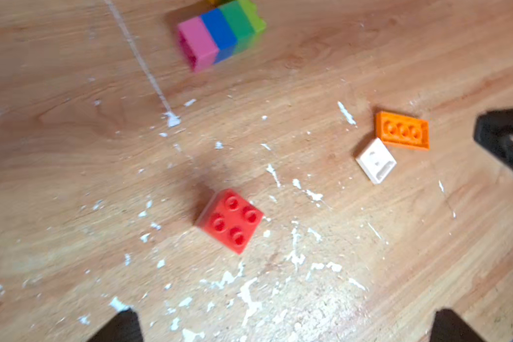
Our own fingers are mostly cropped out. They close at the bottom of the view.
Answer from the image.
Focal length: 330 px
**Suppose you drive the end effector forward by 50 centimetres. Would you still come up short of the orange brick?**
Nope.

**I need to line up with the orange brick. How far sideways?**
12.8 centimetres to the right.

